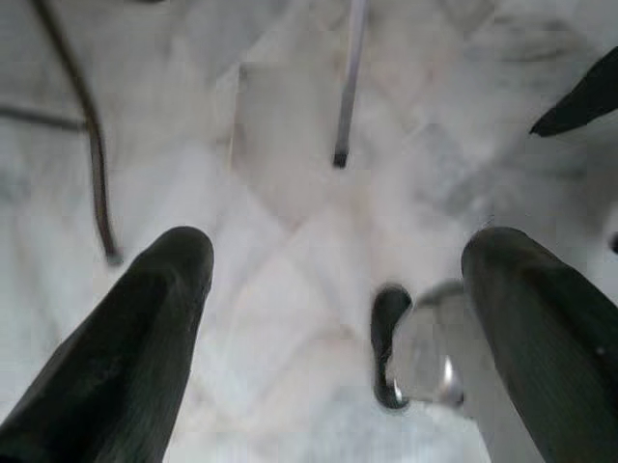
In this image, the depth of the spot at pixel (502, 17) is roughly 73.0 centimetres.
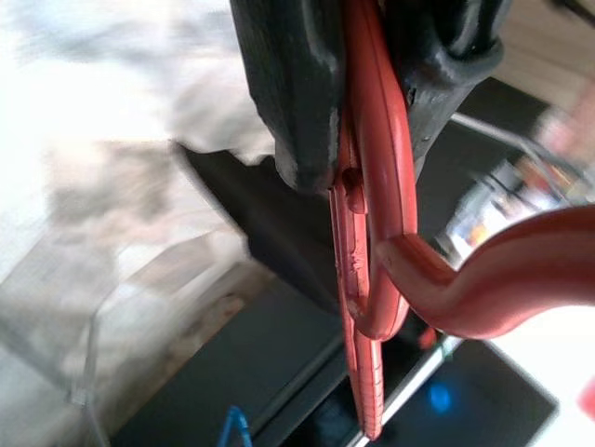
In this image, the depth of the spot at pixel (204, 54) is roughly 88.8 centimetres.
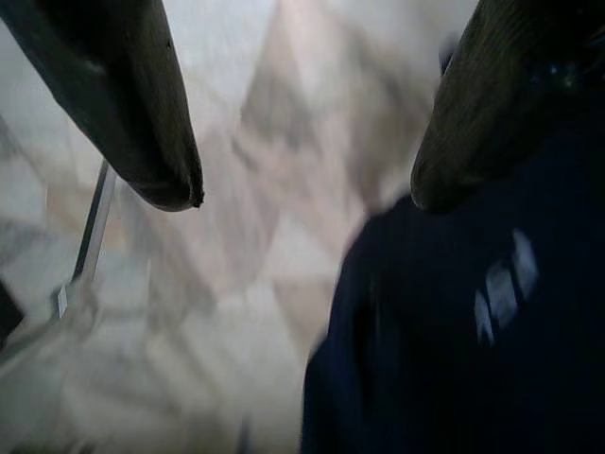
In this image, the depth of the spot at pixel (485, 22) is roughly 6.6 centimetres.
